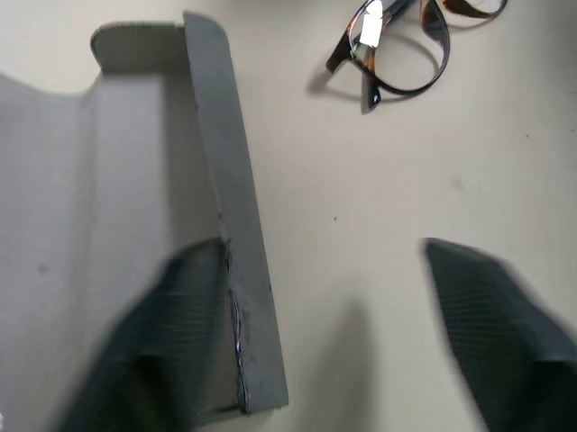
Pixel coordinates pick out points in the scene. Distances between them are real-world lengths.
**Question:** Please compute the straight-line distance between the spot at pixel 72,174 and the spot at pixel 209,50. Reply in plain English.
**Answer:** They're about 3.0 inches apart.

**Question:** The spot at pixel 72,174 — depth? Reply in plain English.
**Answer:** It's about 5.8 inches away.

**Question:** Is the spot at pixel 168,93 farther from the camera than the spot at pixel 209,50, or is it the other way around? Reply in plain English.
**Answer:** It's the spot at pixel 168,93.

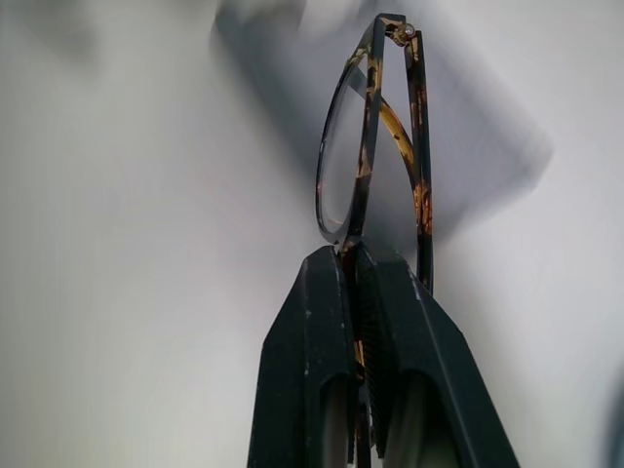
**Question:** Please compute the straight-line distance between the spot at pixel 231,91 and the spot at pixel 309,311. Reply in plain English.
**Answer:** They're about 7.0 inches apart.

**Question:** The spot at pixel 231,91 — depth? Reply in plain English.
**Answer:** It's about 8.4 inches away.

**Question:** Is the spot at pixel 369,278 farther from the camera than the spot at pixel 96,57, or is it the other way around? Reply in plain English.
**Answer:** It's the spot at pixel 96,57.

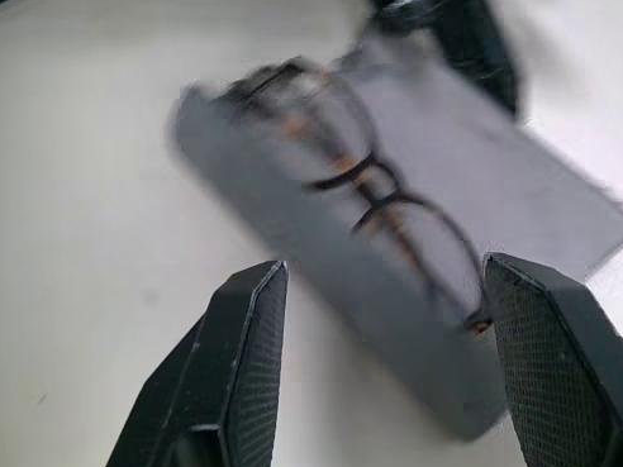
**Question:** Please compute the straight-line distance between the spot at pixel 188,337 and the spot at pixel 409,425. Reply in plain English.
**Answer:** They're about 4.4 inches apart.

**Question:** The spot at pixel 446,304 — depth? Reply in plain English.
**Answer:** It's about 6.3 inches away.

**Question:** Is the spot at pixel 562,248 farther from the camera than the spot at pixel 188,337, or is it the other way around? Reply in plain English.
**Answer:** It's the spot at pixel 562,248.

